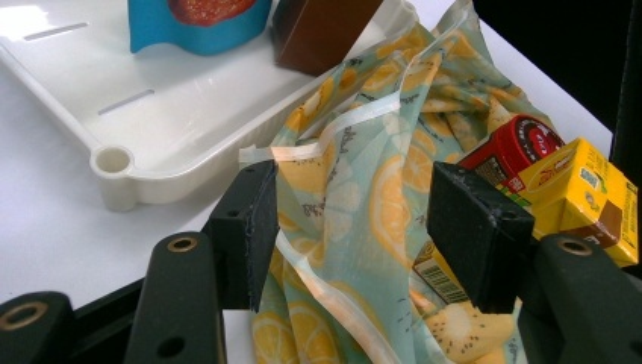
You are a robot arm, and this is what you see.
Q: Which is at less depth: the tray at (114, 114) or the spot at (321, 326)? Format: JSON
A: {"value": "spot at (321, 326)"}
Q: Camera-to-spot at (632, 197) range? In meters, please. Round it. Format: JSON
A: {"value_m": 0.17}
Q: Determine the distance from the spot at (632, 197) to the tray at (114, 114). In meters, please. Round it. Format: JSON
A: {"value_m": 0.28}
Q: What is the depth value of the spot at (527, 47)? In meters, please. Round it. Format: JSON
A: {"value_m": 0.70}
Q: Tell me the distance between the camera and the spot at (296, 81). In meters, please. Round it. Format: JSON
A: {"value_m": 0.26}
